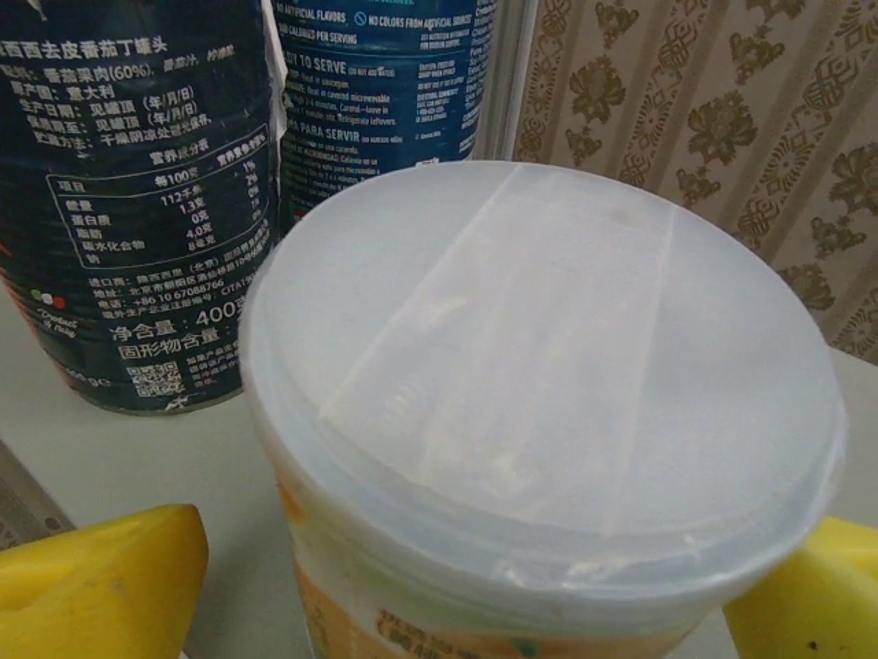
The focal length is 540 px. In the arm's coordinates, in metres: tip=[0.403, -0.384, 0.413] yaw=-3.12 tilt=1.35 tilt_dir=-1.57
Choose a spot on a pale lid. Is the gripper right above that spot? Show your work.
Pale lid: at (565, 397)
Going straight down, the gripper lands at: (454, 526)
Offset right in the image ≈ 0.009 m
Offset up in the image ≈ -0.008 m (measured in the arm's xy plane; from this camera angle, the point appears above the landing spot)
Image right, in the arm's axes = (cos(yaw), sin(yaw)) = (cos(-3.12), sin(-3.12)) = (-1.000, -0.022)
Image up, in the arm's axes = (-sin(yaw), cos(yaw)) = (0.022, -1.000)
Move = offset right * image right + offset up * image up = 0.009 * (-1.000, -0.022) + (-0.008) * (0.022, -1.000) = (-0.009, 0.008) m
Target = tip + move = (0.403, -0.384) + (-0.009, 0.008) = (0.394, -0.376) m
Distance to move = sqrt((-0.009)^2 + 0.008^2) = 0.012 m
Lined up (within 0.02 m)? 0.012 < 0.02, so yes
